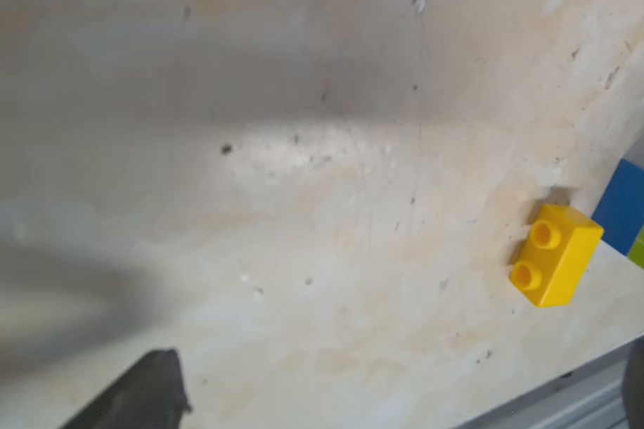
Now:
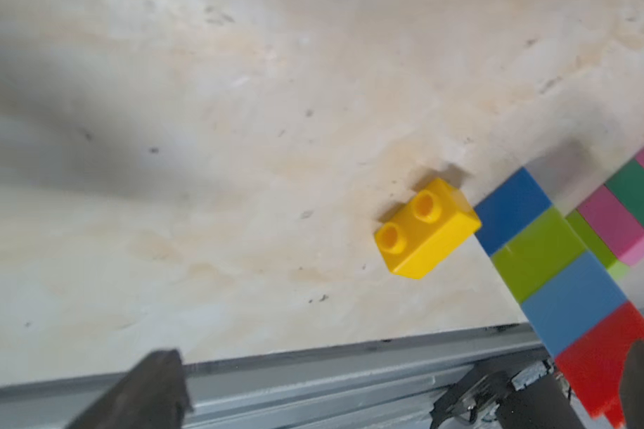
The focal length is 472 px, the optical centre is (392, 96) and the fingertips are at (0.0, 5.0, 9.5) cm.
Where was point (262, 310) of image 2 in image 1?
[439, 385]
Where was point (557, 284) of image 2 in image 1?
out of view
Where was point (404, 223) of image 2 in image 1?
[531, 257]
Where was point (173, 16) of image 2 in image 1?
[289, 176]
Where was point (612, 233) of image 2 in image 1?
out of view
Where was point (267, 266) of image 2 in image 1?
[428, 342]
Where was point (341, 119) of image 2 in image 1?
[440, 192]
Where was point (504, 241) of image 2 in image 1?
[634, 236]
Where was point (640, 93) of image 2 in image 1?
out of view
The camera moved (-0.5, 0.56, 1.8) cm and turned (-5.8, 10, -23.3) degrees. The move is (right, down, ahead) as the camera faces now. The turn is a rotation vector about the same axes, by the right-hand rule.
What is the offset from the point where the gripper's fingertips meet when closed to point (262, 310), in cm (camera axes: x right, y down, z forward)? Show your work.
Same point in image 1: (439, 385)
Lens distortion: small
Without the rotation = (439, 385) rotated by (5.8, -10, 23.3) degrees = (254, 308)
Parallax in x = 254 - 262 = -8 px, too small to triangulate
Depth ≈ 16.5 cm
Right of the camera ≈ -4.6 cm
Down from the camera ≈ 7.0 cm
Offset = (right, down, depth) - fingertips = (-4.6, 7.0, 16.5) - (0.0, 5.0, 9.5) = (-4.6, 2.0, 7.0) cm
Between the fingers? no
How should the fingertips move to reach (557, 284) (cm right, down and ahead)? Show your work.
Same point in image 1: out of view, so can't triangulate
Depth ≈ 16.5 cm
Right of the camera ≈ 5.7 cm
Down from the camera ≈ 6.1 cm
Offset = (right, down, depth) - fingertips = (5.7, 6.1, 16.5) - (0.0, 5.0, 9.5) = (5.7, 1.1, 7.0) cm
Between the fingers? no
